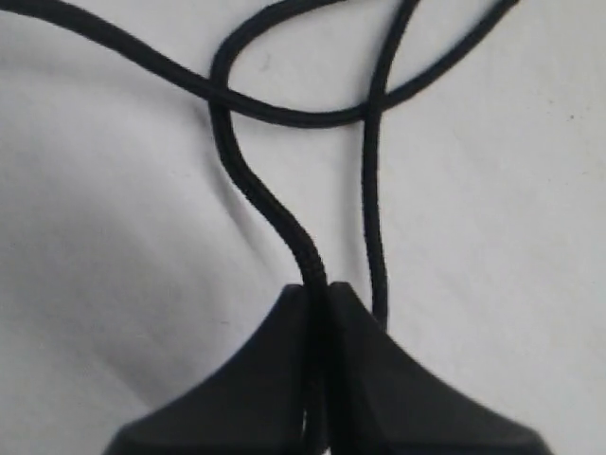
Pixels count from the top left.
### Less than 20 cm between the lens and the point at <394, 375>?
yes

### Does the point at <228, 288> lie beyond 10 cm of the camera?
yes

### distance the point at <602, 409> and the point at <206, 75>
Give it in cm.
about 27.2 cm

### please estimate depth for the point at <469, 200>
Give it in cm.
about 22.0 cm

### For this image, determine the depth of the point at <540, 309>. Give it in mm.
about 239 mm

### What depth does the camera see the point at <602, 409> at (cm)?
about 26.0 cm

